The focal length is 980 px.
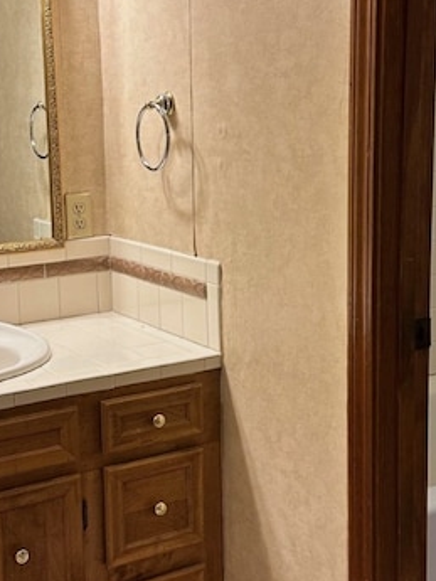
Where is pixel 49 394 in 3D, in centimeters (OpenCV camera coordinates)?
(-35, 22, 202)

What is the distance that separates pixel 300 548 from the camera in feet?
6.77

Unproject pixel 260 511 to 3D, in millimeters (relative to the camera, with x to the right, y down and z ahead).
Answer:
(93, 489, 2185)

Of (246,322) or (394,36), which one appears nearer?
(394,36)

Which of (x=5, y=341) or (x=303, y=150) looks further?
(x=5, y=341)

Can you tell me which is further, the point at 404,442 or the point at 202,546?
the point at 202,546

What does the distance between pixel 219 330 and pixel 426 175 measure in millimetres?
659

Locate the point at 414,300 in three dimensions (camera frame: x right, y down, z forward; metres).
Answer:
(0.37, 0.02, 1.84)

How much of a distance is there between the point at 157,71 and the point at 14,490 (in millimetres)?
1023

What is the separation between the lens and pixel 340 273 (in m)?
1.85

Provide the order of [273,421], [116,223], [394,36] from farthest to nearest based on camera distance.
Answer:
[116,223] > [273,421] > [394,36]

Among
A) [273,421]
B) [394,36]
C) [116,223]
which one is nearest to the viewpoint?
[394,36]

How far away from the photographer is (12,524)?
203 centimetres

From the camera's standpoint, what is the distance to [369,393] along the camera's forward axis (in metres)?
1.82

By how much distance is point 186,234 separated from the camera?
7.61ft

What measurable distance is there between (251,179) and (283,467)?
61 cm

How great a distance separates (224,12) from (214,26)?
0.16 ft

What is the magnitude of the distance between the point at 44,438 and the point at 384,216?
0.84 m

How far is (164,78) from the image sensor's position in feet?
7.56

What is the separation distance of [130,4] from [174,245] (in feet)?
1.99

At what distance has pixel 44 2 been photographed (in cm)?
246

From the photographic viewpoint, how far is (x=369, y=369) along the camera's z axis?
181cm

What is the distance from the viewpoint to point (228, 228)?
7.09ft
